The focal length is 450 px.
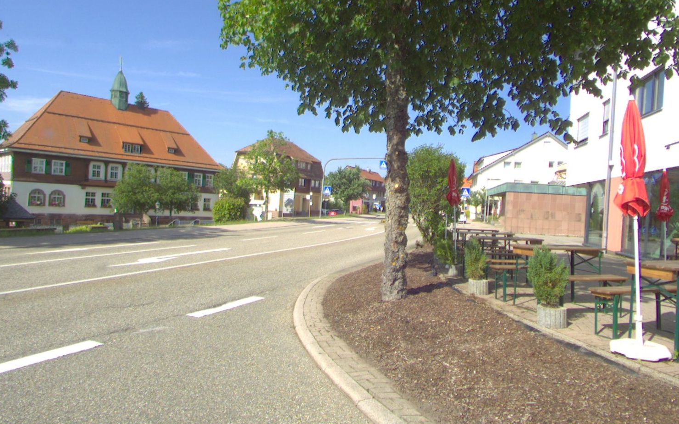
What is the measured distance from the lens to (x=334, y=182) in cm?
5406

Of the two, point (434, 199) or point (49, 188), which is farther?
point (49, 188)

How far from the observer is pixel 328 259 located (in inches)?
528

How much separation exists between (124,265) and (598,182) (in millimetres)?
16953

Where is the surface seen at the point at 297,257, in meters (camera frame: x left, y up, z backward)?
(1.24, -1.30, -13.33)

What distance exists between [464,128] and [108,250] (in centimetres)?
1064

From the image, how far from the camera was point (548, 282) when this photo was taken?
490cm

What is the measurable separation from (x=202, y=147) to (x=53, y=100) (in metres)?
20.8

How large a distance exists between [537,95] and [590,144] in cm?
1342

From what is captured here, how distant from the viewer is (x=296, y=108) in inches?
336

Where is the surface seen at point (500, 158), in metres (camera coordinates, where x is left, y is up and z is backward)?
(-23.23, 7.39, -65.57)

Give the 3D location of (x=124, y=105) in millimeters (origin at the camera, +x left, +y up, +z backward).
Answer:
(31693, 15136, -65052)

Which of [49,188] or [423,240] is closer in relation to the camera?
[423,240]

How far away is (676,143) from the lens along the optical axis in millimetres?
11733

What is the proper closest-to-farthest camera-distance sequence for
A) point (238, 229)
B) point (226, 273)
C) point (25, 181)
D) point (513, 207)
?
1. point (226, 273)
2. point (238, 229)
3. point (513, 207)
4. point (25, 181)

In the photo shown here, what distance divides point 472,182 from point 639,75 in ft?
240

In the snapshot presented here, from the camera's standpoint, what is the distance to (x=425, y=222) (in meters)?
15.9

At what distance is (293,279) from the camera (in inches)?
376

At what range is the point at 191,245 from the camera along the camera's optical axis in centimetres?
1558

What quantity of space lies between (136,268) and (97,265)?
41.6 inches

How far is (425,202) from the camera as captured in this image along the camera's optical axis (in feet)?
53.4

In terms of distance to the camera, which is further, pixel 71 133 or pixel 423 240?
pixel 71 133

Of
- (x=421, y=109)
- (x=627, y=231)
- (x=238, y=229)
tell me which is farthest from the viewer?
(x=238, y=229)
